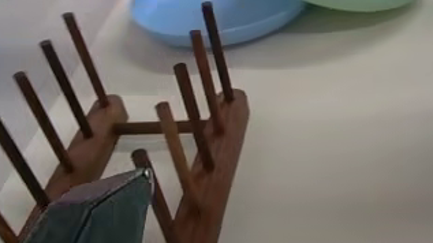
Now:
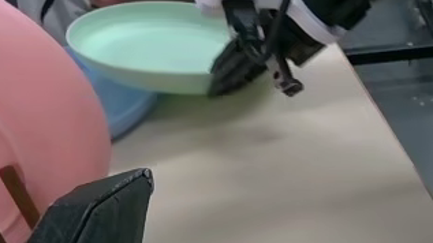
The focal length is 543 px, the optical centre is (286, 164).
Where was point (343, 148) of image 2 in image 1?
out of view
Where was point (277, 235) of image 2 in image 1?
[402, 141]
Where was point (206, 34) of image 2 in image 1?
out of view
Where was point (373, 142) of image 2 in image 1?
out of view
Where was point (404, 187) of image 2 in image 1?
out of view
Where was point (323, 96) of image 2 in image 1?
out of view
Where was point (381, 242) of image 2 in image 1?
out of view
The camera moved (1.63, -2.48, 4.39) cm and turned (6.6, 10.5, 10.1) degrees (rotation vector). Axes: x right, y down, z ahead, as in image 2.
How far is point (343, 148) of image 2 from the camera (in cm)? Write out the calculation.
Match in image 1: out of view, so can't triangulate
Estimated depth: about 40.6 cm
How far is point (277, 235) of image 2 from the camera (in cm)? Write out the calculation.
Match in image 1: (402, 141)
Lens distortion: small
Corrected for the turn = (402, 141) rotated by (-6.6, -10.5, -10.1) degrees = (301, 192)
Disparity in y = 192 - 235 = -43 px
Pixels from centre = 192 - 164 = 28 px
Depth = (focal length * move down - pixels from centre * move ahead) / disparity = (543 * (-2.48) - 28 * 4.39) / (-43) = (-1346.64 - 122.92) / (-43) = -1469.56 / (-43) = 34.2 cm
